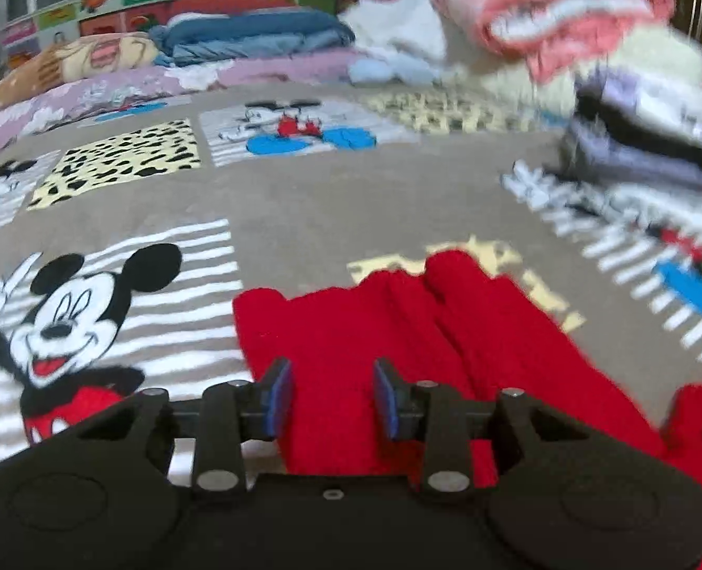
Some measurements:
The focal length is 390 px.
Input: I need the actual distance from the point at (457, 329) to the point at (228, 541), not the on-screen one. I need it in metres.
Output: 0.182m
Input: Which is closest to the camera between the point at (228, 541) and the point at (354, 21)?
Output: The point at (228, 541)
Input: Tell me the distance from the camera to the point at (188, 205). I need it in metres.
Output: 0.372m
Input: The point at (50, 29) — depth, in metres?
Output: 0.872m
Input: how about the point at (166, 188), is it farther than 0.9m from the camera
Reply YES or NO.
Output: NO
